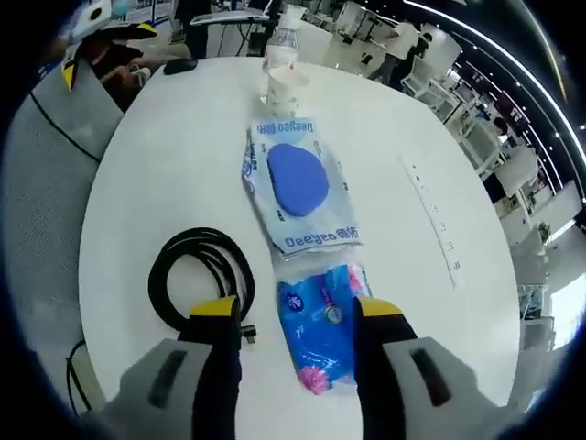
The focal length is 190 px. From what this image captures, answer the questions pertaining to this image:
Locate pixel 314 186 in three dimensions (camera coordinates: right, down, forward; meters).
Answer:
(0.023, -0.038, 0.243)

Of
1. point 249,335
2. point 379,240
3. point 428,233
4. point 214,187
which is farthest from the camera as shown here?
point 428,233

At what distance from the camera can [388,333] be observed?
2.59 inches

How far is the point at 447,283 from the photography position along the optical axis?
0.814 feet

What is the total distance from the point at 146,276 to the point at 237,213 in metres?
0.131

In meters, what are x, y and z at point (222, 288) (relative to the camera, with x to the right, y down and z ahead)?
(-0.072, 0.069, 0.169)

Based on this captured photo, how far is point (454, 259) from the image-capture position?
278mm

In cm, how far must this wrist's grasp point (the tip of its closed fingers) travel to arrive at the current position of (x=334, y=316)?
6.1

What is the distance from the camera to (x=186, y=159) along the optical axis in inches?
9.06

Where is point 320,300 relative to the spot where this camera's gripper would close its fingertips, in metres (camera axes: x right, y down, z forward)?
(0.012, 0.026, 0.047)

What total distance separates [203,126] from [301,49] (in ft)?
6.261

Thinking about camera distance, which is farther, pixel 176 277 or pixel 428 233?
pixel 428 233

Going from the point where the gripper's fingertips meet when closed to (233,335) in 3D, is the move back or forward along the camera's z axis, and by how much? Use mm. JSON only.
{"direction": "back", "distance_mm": 55}

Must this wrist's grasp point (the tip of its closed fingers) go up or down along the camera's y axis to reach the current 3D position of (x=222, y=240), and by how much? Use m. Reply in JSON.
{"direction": "up", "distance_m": 0.031}

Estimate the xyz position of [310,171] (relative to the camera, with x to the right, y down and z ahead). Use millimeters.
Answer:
(19, -59, 253)

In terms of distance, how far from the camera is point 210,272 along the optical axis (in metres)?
0.178

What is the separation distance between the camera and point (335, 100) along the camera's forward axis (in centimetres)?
40.9

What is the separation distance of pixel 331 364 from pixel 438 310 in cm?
20.4

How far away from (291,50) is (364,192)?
0.896ft

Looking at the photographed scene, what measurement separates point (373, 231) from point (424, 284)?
0.123m

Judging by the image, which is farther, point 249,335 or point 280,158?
point 280,158

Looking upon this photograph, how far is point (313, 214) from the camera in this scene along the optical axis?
23.2 centimetres

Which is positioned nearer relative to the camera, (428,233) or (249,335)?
(249,335)

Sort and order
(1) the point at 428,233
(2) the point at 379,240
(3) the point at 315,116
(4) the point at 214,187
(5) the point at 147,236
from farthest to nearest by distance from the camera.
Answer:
(3) the point at 315,116, (1) the point at 428,233, (2) the point at 379,240, (4) the point at 214,187, (5) the point at 147,236

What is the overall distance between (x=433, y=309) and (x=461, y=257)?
0.157 meters

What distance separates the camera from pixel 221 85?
1.095ft

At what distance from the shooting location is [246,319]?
167 millimetres
